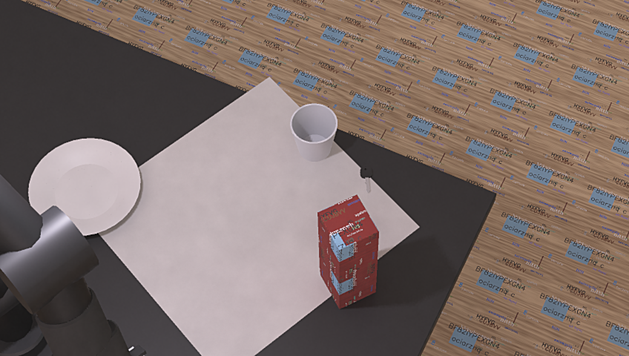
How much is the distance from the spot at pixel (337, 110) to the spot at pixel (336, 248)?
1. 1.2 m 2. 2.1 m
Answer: 1
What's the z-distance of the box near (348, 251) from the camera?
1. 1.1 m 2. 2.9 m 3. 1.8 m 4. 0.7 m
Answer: 3
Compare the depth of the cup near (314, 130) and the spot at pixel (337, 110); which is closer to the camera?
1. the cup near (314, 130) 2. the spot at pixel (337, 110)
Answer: 1
